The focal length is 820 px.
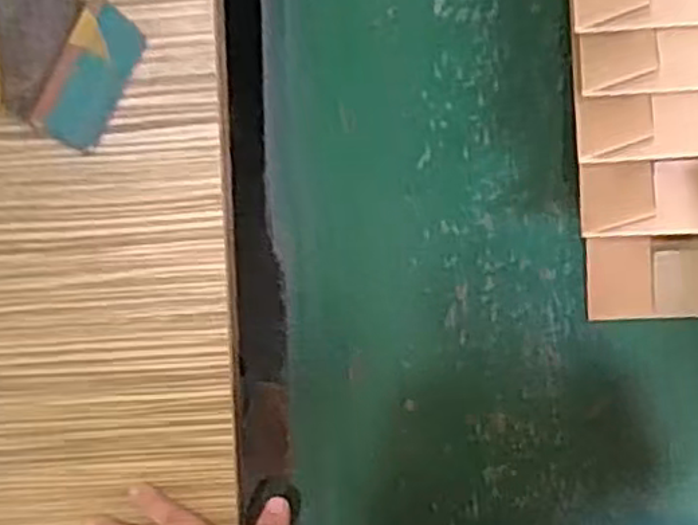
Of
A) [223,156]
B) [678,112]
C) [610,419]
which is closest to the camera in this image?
[678,112]

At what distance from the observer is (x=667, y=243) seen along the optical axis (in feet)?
1.946

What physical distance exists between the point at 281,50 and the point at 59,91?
177mm

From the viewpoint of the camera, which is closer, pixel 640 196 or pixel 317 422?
pixel 640 196

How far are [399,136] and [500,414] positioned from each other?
0.772ft

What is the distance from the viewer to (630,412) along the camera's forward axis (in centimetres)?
59.3

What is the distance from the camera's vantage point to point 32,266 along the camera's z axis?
685 millimetres

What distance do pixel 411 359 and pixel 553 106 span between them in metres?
0.227

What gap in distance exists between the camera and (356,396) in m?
0.641

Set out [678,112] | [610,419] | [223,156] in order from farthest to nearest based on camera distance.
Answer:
[223,156] > [610,419] > [678,112]

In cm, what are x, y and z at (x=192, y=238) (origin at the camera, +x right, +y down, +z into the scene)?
(-11.3, -1.4, 66.1)

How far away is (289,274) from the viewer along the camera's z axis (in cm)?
67.9

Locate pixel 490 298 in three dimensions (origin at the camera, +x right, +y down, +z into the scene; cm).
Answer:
(11.0, 2.8, 63.4)

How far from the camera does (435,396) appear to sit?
62.7 cm

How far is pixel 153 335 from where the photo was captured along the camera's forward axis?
0.652 m

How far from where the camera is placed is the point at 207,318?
2.110ft

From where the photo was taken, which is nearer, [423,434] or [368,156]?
[423,434]

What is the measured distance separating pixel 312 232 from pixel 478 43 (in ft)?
0.660

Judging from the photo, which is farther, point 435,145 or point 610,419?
point 435,145

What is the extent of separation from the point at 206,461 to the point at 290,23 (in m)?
0.358

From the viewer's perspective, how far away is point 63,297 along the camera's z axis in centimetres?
67.5

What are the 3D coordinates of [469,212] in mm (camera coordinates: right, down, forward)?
(96, -38, 654)

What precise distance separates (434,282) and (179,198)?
201 millimetres
